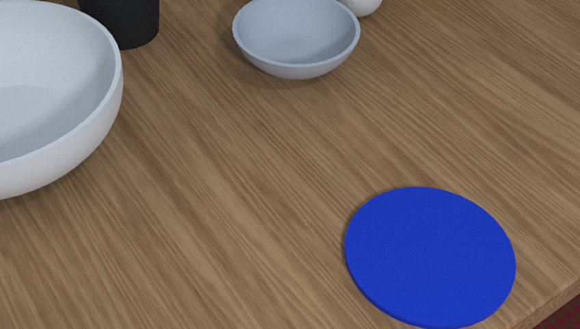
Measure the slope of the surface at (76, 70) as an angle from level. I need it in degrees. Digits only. 43
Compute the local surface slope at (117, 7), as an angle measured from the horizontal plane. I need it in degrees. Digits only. 83
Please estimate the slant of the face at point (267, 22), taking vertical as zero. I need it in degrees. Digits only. 38
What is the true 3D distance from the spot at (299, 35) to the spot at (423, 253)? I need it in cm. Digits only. 20.3
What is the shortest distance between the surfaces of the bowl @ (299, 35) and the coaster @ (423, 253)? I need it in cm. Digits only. 9.6
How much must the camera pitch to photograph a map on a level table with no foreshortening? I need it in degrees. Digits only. 43
